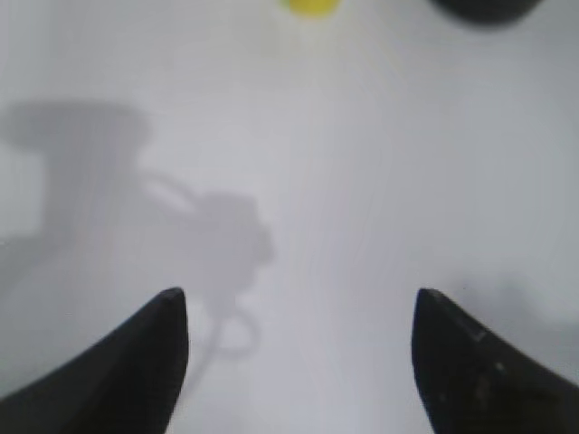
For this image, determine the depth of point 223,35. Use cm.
30 centimetres

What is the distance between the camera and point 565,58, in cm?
34 centimetres

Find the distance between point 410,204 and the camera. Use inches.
11 inches

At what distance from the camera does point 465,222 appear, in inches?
11 inches

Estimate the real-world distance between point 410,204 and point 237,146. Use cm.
12 centimetres

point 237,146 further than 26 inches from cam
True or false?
False

